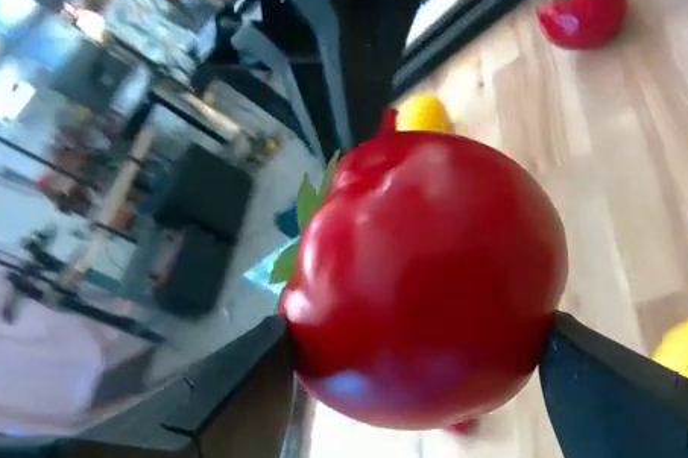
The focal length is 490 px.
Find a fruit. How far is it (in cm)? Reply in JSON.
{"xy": [580, 12], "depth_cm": 37.5}
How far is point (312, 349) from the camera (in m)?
0.096
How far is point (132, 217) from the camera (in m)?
3.622
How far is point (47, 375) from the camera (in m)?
3.549
